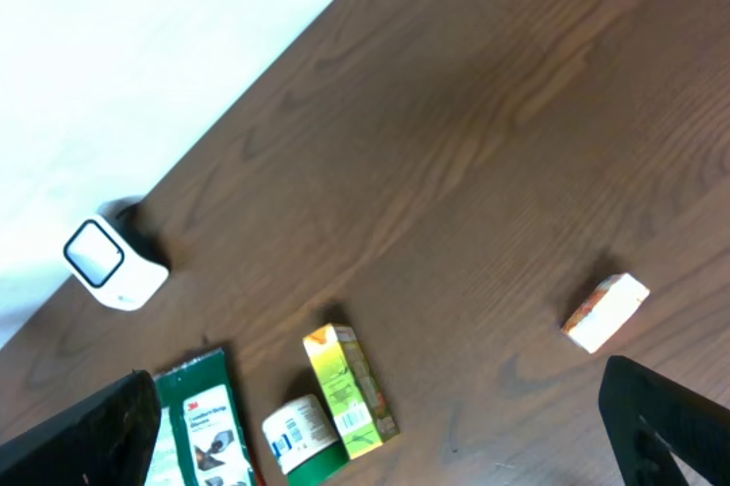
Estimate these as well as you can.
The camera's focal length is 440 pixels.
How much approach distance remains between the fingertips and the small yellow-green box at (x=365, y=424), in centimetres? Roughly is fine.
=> 25 centimetres
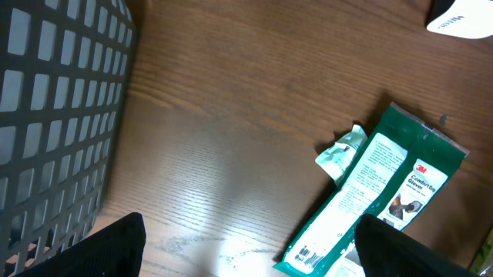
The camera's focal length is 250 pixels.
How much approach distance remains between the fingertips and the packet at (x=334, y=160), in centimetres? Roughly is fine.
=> 24 centimetres
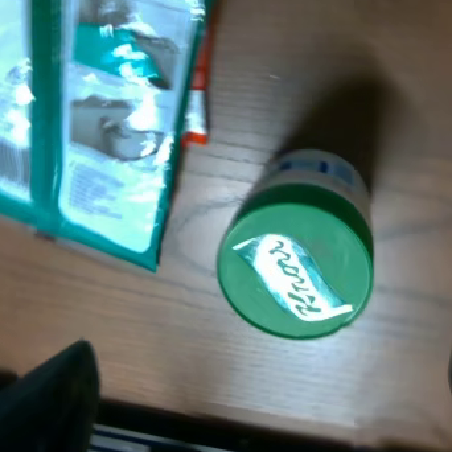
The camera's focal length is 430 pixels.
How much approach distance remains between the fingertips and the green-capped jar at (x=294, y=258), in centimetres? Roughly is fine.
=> 7 centimetres
